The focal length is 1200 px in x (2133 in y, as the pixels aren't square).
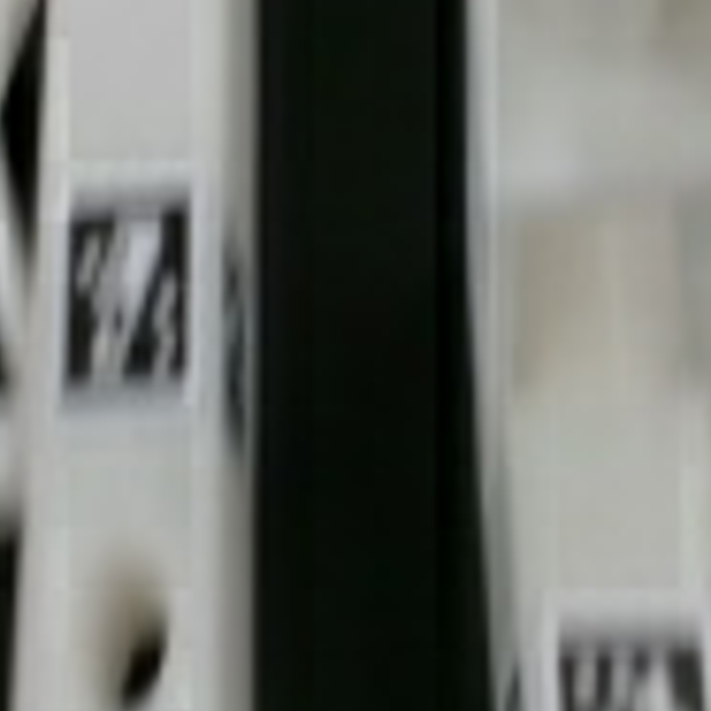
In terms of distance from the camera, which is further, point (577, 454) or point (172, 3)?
point (172, 3)

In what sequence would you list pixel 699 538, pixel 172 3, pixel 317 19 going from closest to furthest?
pixel 699 538 → pixel 172 3 → pixel 317 19

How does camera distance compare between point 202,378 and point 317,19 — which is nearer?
point 202,378

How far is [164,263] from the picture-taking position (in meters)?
0.189

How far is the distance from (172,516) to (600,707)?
2.51 inches

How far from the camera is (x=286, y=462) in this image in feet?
0.693

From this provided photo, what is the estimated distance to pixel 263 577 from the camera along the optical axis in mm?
207

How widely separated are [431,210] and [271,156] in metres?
0.031

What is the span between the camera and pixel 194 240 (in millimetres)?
189

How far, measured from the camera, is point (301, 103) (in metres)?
0.228

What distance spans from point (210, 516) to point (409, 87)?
70 mm

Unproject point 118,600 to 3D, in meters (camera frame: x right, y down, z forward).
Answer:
(-0.036, 0.021, 0.181)

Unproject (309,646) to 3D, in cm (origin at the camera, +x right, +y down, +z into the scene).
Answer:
(-0.8, 2.8, 20.4)

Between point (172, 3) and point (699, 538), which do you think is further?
point (172, 3)

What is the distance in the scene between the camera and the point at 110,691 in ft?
0.592

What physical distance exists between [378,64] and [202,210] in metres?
0.051

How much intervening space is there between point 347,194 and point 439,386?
28 mm

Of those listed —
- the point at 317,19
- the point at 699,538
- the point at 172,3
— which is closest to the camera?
the point at 699,538

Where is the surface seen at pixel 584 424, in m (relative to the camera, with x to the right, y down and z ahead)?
(0.033, 0.006, 0.174)

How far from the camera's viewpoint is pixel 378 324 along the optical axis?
216mm

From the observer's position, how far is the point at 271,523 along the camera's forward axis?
8.23 inches

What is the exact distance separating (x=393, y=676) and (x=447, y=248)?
0.149ft

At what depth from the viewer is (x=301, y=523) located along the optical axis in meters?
0.208
